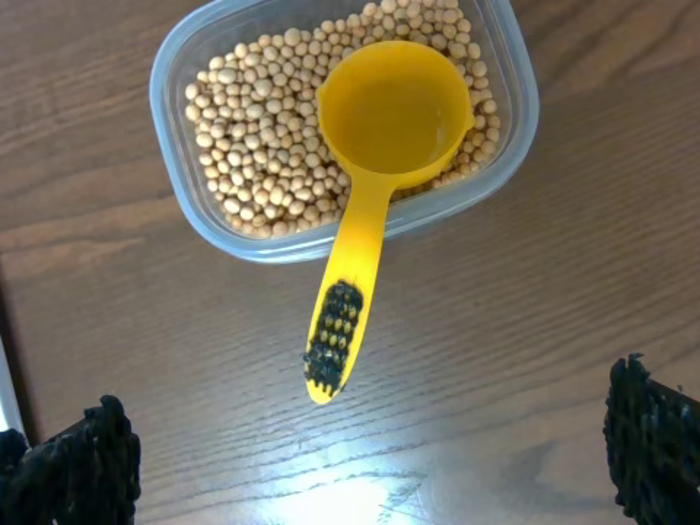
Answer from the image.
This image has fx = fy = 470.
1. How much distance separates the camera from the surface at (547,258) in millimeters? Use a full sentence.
The depth at the surface at (547,258) is 265 millimetres.
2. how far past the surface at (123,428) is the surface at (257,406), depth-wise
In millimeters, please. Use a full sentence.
The camera's distance to the surface at (257,406) is greater than its distance to the surface at (123,428) by 180 millimetres.
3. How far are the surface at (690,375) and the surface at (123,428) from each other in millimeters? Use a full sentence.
The segment joining the surface at (690,375) and the surface at (123,428) has a length of 288 millimetres.
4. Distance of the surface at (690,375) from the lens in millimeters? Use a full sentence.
The depth at the surface at (690,375) is 259 millimetres.
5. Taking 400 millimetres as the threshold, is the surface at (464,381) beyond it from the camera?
no
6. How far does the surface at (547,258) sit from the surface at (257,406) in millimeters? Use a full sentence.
The estimated distance from the surface at (547,258) to the surface at (257,406) is 185 millimetres.
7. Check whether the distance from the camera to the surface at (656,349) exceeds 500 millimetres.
no
